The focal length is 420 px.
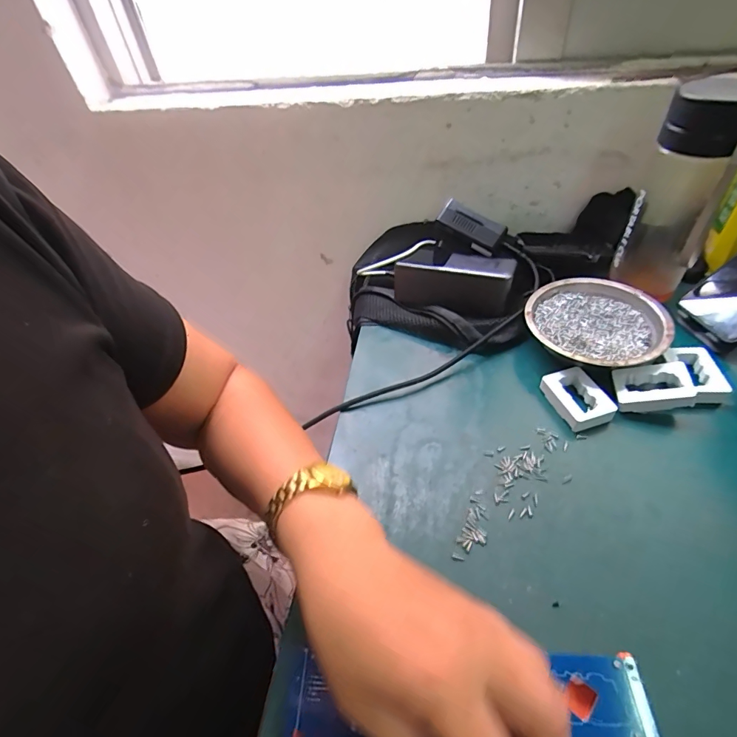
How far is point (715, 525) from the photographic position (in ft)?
0.966

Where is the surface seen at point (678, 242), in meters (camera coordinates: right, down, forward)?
(0.309, -0.126, 0.417)

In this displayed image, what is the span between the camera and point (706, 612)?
25.8 centimetres

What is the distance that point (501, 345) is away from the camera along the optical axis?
0.440 m

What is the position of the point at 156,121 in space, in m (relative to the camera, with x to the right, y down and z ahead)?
(-0.277, -0.323, 0.564)

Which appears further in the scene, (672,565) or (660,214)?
(660,214)

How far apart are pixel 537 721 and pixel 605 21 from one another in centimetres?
62.1

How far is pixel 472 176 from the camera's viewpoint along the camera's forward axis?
53.4 centimetres

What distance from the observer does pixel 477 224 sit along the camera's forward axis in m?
0.474

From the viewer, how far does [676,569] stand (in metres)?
0.274

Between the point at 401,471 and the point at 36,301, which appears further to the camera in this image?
the point at 401,471

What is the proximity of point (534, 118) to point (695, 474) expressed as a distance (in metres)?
0.398

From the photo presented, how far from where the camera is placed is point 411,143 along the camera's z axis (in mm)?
514

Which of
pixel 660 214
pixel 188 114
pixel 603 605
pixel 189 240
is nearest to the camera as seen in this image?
pixel 603 605

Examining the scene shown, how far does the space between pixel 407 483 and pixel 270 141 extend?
473 millimetres

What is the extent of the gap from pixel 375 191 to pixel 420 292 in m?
0.168

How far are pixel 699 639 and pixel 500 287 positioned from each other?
32.2 cm

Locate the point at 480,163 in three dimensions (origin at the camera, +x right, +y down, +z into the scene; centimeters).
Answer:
(13.8, -25.3, 52.4)

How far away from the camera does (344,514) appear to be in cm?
23.5

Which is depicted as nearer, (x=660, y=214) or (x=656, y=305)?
(x=656, y=305)

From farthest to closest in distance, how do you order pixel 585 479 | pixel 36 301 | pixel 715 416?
pixel 715 416
pixel 585 479
pixel 36 301

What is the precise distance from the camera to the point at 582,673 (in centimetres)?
22.8

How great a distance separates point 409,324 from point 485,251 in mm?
121
